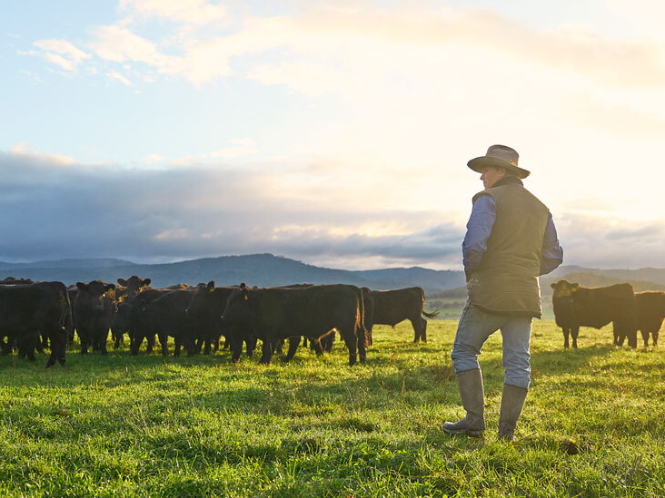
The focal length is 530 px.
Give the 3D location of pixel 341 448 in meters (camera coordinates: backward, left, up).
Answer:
(-5.24, -0.08, -1.97)

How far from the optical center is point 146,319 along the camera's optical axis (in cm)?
1704

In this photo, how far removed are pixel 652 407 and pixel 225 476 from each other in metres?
6.50

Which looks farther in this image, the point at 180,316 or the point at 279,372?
the point at 180,316

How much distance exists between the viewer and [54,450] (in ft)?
17.3

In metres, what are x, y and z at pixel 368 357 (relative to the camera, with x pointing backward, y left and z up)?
(-15.87, -1.06, -3.25)

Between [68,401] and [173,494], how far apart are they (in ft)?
14.0

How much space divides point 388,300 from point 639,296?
1078 cm

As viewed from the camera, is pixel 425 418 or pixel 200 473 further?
pixel 425 418

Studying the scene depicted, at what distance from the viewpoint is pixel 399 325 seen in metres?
49.4

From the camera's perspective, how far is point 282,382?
33.1ft

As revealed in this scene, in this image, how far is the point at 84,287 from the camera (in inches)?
693

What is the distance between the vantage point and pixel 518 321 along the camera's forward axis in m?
5.77

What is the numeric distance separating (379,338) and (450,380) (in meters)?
15.1

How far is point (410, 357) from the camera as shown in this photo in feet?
50.5

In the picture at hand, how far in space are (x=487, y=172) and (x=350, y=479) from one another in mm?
3740

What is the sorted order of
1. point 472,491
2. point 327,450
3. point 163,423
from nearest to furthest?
1. point 472,491
2. point 327,450
3. point 163,423

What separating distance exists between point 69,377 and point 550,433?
8.80 metres

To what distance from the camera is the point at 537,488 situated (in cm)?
434

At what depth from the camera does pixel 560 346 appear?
2067cm

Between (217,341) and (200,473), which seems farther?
(217,341)

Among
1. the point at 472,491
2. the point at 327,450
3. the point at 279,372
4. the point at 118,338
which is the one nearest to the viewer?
the point at 472,491

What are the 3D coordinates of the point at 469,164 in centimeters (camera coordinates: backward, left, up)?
(-638, -162, 100)
